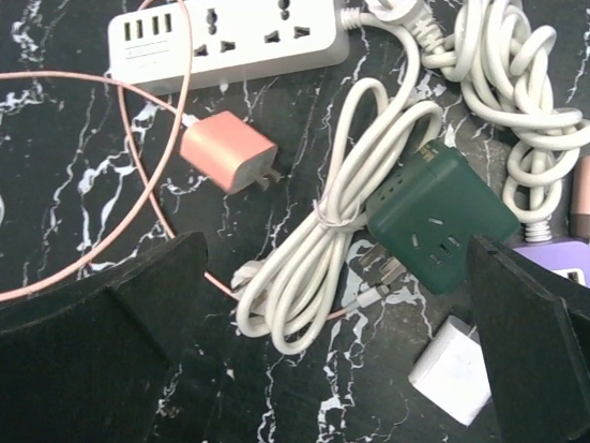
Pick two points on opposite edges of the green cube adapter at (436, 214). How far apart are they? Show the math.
Physical size ≈ 5.7 cm
Edges: (393, 256), (477, 175)
Apparent size = √((477 − 393)² + (256 − 175)²) = 117 px
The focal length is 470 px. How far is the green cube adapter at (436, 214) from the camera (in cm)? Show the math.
Depth = focal length × physical size / apparent size = 470 × 5.7 / 117 = 22.9 cm
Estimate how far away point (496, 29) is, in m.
0.238
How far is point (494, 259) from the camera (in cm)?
12.0
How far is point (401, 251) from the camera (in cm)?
23.0
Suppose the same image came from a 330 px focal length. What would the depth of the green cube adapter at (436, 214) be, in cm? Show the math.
Depth = focal length × physical size / apparent size = 330 × 5.7 / 117 = 16.1 cm
